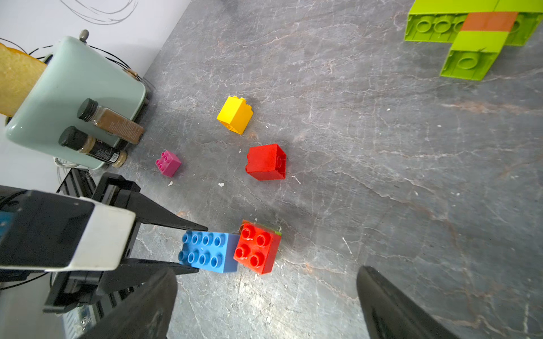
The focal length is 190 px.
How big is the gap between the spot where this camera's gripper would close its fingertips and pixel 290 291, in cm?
12.3

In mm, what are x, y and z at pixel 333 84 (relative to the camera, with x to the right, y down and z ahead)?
(89, -104, 250)

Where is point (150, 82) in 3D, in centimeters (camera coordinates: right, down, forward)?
(-31.6, -21.8, 51.7)

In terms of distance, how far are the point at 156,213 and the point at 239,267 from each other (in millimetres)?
112

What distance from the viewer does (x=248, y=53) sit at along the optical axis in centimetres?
35.7

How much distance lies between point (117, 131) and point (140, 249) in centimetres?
23.8

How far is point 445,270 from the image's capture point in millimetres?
149

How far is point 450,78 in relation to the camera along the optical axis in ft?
0.622

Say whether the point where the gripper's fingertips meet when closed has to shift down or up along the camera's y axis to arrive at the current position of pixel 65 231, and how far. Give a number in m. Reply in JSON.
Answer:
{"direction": "up", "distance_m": 0.022}

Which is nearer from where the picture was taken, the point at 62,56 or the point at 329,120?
the point at 329,120

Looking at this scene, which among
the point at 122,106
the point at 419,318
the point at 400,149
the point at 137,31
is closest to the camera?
the point at 419,318

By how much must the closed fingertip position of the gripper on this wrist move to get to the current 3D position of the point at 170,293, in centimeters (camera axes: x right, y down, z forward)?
(-4.6, 0.5, -0.5)

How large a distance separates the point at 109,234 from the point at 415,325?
14.0 centimetres

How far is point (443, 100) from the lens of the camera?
7.36 inches

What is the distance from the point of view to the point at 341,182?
206 mm

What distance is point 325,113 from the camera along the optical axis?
9.54 inches

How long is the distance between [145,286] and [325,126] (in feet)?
0.729

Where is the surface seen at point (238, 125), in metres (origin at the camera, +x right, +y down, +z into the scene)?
(-0.041, -0.061, 0.287)

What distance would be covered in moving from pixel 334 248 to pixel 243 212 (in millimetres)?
119

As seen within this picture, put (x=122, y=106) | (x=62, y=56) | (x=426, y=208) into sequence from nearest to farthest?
1. (x=426, y=208)
2. (x=62, y=56)
3. (x=122, y=106)

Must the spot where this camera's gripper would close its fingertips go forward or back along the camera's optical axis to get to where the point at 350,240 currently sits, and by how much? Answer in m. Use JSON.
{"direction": "forward", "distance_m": 0.090}

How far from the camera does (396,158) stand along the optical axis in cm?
18.9

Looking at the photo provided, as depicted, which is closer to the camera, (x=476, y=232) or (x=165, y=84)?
(x=476, y=232)

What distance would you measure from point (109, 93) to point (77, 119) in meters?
0.076

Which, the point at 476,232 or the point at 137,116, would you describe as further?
the point at 137,116

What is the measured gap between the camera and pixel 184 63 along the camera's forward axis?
1.514 ft

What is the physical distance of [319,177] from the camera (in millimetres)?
220
